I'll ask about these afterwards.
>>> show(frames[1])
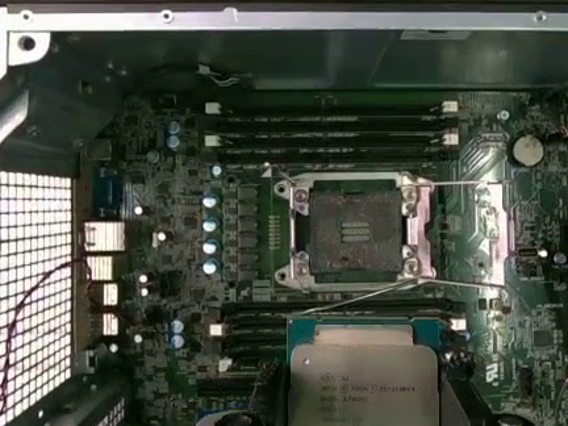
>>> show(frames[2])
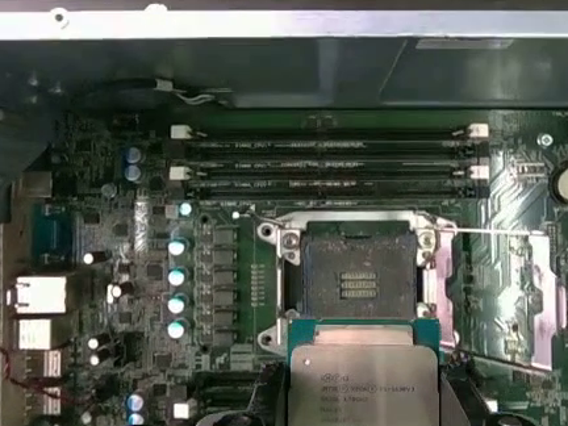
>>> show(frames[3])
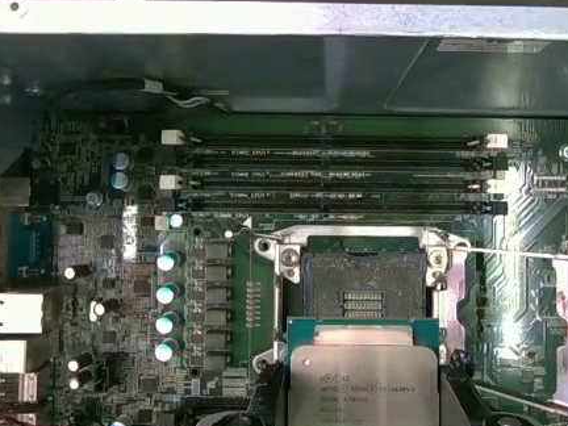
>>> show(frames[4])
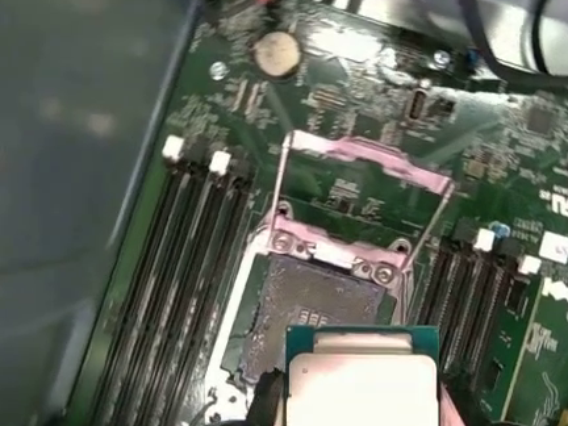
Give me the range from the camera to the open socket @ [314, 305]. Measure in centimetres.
I'd say 23.1cm.

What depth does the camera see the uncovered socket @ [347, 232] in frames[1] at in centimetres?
33.4cm.

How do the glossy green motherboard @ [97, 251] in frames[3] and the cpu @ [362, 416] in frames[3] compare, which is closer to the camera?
That would be the cpu.

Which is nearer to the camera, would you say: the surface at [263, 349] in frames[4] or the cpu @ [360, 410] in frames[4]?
Should be the cpu @ [360, 410] in frames[4].

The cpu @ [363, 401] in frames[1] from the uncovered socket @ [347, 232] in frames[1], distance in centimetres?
My estimate is 18.8cm.

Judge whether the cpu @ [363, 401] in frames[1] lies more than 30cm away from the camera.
No

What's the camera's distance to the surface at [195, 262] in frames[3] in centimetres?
Somewhere near 25.5cm.

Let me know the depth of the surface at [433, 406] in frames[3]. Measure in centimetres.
Approximately 14.8cm.

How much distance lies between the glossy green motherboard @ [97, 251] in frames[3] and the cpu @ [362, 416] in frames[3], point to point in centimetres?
That's roughly 16.0cm.

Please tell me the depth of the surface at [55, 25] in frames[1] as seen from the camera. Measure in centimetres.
Estimated at 19.0cm.

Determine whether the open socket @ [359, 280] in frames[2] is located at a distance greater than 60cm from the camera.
No

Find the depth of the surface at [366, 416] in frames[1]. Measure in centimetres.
The camera is 15.2cm from the surface at [366, 416] in frames[1].

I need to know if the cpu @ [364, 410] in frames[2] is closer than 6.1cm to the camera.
No

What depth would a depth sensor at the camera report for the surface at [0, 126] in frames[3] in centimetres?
Depth: 19.6cm.

